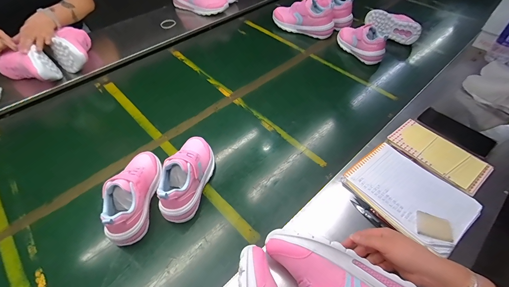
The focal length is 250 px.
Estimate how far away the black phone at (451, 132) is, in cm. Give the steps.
Opposite edges: (421, 114), (491, 150)
Physical size across the line of sight ≈ 19.2 cm
Size in the image = sqrt((491 - 421)^2 + (150 - 114)^2) = 79 px
Depth = focal length * physical size / size in the image = 250 * 19.2 / 79 = 60.8 cm
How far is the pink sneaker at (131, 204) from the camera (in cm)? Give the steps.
Opposite edges: (142, 152), (120, 246)
Physical size across the line of sight ≈ 19.6 cm
Size in the image = sqrt((142 - 120)^2 + (246 - 152)^2) = 97 px
Depth = focal length * physical size / size in the image = 250 * 19.6 / 97 = 50.5 cm
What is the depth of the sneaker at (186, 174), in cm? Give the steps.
Opposite edges: (201, 137), (166, 220)
Physical size across the line of sight ≈ 19.0 cm
Size in the image = sqrt((201 - 166)^2 + (220 - 137)^2) = 90 px
Depth = focal length * physical size / size in the image = 250 * 19.0 / 90 = 52.8 cm
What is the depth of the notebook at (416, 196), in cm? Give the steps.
Opposite edges: (356, 164), (465, 232)
Physical size across the line of sight ≈ 26.1 cm
Size in the image = sqrt((465 - 356)^2 + (232 - 164)^2) = 128 px
Depth = focal length * physical size / size in the image = 250 * 26.1 / 128 = 51.0 cm
